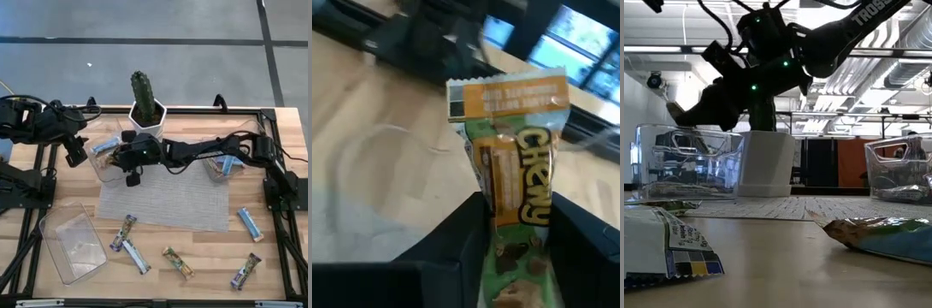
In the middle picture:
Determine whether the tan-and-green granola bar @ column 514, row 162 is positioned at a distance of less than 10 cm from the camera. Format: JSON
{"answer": true}

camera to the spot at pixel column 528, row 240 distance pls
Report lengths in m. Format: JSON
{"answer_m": 0.090}

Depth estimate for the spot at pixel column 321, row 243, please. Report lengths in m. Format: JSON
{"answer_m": 0.197}

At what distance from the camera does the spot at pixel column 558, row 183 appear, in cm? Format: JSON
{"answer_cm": 33.0}

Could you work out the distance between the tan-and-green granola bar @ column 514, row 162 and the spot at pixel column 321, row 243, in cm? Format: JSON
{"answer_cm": 16.9}

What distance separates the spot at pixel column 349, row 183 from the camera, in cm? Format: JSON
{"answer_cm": 23.4}

